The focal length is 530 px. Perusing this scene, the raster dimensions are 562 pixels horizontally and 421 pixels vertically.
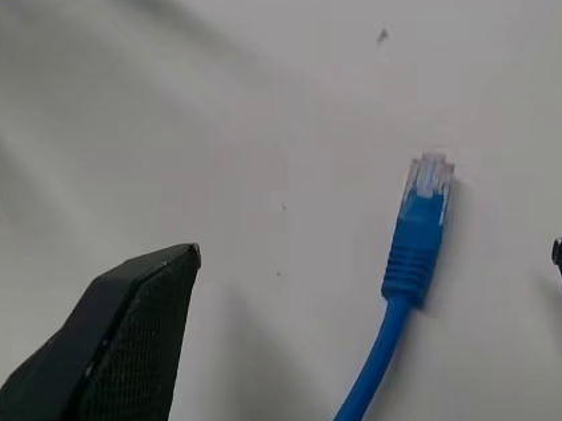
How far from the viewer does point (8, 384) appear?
63mm

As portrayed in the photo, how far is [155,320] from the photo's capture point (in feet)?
0.26

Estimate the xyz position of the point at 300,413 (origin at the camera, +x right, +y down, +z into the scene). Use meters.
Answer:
(0.004, 0.043, 0.111)

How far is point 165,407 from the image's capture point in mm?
83

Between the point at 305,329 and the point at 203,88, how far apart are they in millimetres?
95

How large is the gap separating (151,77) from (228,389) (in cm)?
11.6

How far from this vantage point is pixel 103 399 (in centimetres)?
6.3

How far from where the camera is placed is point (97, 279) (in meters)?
0.08

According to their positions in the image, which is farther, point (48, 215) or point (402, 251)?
point (48, 215)

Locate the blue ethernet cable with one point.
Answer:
(414,249)

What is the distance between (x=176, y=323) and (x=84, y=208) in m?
0.08

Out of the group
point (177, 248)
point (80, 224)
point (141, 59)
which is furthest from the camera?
point (141, 59)

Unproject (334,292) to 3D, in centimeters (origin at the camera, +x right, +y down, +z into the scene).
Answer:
(1.3, 2.0, 12.8)

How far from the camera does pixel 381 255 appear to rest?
0.433 ft

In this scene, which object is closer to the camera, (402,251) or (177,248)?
(177,248)

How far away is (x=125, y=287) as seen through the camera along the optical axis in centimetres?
7.6

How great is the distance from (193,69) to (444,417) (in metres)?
0.14

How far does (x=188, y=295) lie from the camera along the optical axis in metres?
0.10
